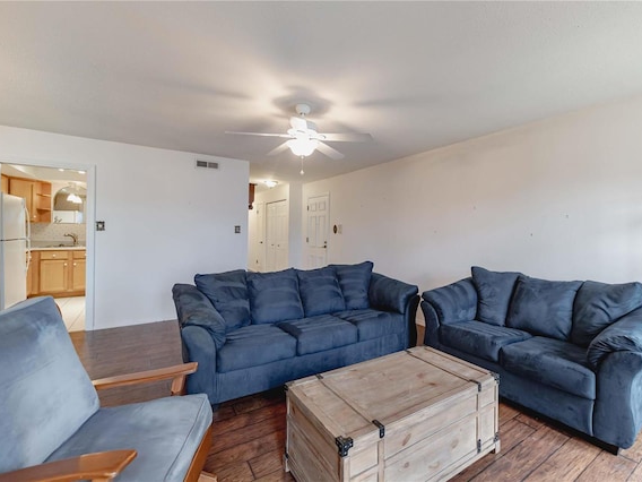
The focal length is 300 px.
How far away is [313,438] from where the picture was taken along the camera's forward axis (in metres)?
1.43

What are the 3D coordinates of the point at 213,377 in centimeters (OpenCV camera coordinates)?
(-76, 96, 214)

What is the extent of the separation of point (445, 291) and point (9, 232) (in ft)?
17.1

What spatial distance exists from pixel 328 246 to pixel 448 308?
3548mm

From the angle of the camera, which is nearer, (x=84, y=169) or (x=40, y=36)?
(x=40, y=36)

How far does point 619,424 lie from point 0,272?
5.84m

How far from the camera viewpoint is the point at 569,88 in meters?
2.37

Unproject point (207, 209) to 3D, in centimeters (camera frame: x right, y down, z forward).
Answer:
(-174, -48, 463)

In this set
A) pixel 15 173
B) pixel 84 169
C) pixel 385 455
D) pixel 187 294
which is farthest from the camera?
pixel 15 173

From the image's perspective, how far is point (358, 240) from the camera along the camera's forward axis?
5.43 metres

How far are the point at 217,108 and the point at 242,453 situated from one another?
2.75 meters

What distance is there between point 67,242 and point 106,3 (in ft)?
21.6

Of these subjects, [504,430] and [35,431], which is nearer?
[35,431]

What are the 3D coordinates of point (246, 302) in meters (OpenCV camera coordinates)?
(-0.69, 0.57, 2.80)

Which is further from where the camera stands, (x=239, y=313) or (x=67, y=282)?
(x=67, y=282)

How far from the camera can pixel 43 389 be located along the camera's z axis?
1193 mm

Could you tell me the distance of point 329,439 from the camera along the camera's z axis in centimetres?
130

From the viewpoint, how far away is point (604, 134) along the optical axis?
264 centimetres

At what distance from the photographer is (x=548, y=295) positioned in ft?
8.50

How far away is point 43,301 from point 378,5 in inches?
87.6

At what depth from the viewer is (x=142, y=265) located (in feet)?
13.8

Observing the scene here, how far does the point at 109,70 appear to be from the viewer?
2224mm

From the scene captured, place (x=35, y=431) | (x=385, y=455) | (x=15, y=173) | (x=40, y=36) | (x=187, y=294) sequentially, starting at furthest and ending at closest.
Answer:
(x=15, y=173) → (x=187, y=294) → (x=40, y=36) → (x=385, y=455) → (x=35, y=431)
